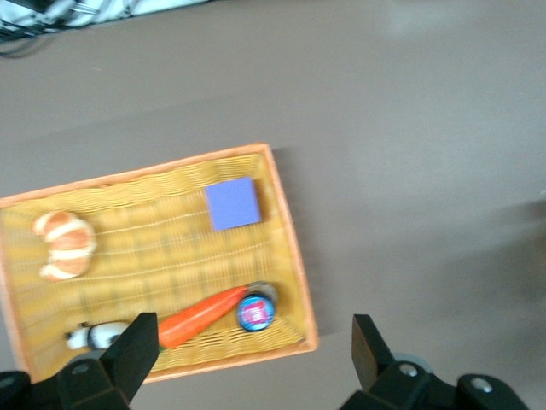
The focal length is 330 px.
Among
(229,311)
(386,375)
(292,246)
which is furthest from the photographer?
(229,311)

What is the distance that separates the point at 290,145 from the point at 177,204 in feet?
0.627

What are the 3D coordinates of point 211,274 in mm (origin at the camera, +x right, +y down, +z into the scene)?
(-96, 98, 493)

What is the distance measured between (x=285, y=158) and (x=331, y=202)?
9.5cm

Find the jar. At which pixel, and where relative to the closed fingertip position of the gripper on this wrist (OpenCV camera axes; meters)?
(254, 313), offset (-0.016, 0.067, 0.243)

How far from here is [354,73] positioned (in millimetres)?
502

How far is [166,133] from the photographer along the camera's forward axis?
502mm

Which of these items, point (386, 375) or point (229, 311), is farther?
point (229, 311)

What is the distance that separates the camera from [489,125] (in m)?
0.499

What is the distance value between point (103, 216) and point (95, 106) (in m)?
0.170

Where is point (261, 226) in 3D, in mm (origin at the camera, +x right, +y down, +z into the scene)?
(-21, 26, 484)

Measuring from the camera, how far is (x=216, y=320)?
0.480 metres

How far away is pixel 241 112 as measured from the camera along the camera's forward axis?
502 millimetres

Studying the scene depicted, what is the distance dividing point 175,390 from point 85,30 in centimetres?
56.9

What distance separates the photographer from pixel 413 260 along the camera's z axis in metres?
0.496

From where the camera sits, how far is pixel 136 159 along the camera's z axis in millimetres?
502

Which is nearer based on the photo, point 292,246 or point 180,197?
point 292,246

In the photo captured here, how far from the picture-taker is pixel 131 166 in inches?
19.76
